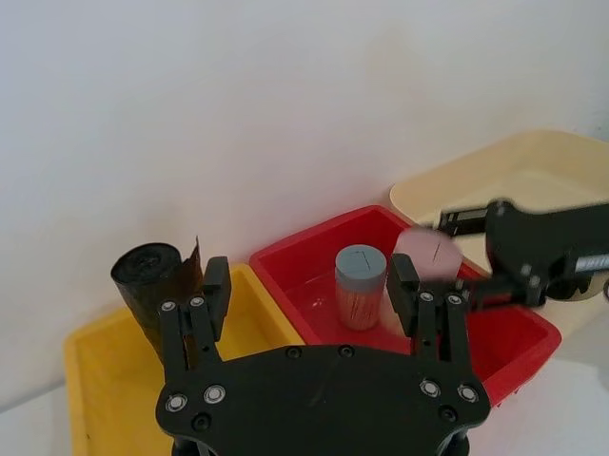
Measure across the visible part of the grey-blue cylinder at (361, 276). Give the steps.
Actual size ≈ 9.2 cm
Endpoints: (361, 244), (361, 330)
Size in pixels = 330 - 244 = 86 px
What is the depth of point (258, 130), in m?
0.357
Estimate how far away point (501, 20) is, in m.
0.456
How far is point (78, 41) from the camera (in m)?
0.253
